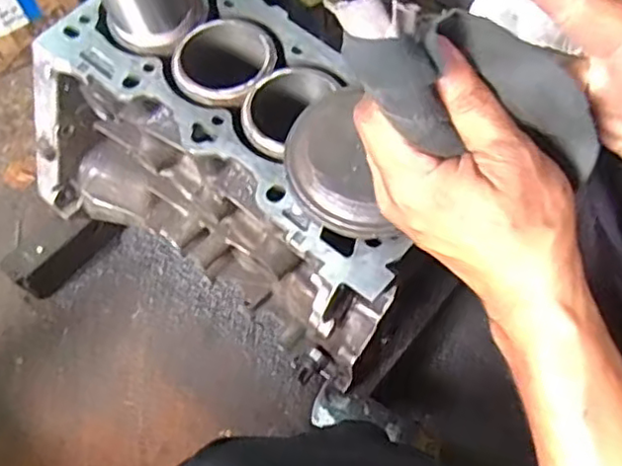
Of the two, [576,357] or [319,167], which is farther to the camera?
[319,167]

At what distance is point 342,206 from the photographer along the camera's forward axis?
47.1cm

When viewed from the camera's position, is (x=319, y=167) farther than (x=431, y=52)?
Yes

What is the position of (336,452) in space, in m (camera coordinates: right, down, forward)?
(0.013, 0.103, 0.308)

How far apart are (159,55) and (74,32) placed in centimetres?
8.0

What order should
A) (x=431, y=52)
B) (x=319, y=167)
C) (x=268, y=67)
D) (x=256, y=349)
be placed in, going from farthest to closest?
1. (x=256, y=349)
2. (x=268, y=67)
3. (x=319, y=167)
4. (x=431, y=52)

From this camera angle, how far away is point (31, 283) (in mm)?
726

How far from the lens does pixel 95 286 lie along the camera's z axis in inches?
30.60

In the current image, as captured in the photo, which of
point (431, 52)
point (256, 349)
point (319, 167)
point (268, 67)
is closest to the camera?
point (431, 52)

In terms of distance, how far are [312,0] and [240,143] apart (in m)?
0.286

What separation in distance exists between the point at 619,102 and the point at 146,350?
596mm

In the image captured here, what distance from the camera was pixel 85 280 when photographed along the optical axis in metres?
0.783

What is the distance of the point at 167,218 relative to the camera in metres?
0.671

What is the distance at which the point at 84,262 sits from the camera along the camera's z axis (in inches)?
30.21

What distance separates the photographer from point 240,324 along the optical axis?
74.5 centimetres

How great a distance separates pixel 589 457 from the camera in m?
0.267

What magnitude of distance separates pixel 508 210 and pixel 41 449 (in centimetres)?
60.8

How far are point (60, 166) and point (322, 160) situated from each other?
1.007ft

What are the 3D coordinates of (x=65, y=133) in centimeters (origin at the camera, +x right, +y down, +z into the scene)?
(-22.7, -9.4, 62.9)

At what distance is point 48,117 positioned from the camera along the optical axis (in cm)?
61.3

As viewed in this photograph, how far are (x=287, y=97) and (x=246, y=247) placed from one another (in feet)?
0.488

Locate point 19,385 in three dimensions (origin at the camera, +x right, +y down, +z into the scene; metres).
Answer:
(-0.310, 0.163, 0.730)

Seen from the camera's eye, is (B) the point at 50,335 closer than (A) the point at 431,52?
No
